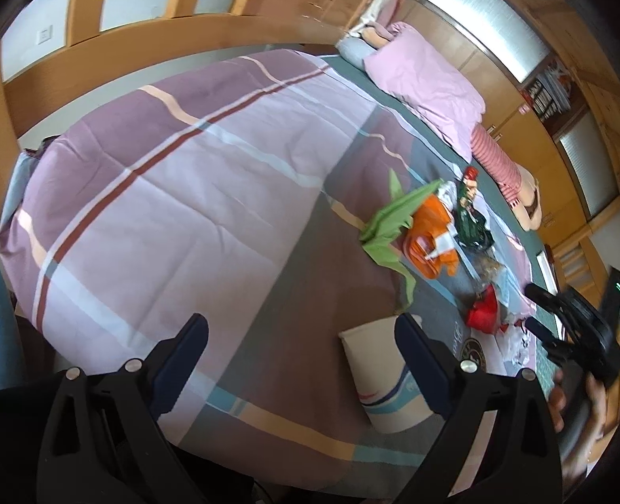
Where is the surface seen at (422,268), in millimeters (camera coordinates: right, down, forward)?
(131, 19, 262)

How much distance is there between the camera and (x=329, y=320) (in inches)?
7.30

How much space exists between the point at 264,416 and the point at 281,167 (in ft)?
0.731

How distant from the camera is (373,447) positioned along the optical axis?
149 millimetres

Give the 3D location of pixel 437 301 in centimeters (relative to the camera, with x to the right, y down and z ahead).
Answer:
(15.2, 5.9, 25.9)

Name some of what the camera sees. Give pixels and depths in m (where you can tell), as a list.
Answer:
- white paper cup [383,381]: 0.142 m
- bed quilt [183,201]: 0.173 m
- pink pillow [429,89]: 0.591 m
- striped doll [504,173]

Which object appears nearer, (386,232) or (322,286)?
(322,286)

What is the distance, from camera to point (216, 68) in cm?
26.2

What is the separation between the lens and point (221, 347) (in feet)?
0.465

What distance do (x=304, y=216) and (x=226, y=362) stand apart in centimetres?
14.1

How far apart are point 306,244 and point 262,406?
0.438ft

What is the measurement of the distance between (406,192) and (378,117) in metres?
0.226

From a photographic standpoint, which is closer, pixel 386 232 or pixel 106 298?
pixel 106 298

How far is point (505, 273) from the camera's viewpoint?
12.94 inches

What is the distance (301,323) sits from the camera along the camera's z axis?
0.174m

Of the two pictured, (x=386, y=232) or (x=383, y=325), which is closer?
(x=383, y=325)

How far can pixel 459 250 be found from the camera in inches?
12.40

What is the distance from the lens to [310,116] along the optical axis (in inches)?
12.47
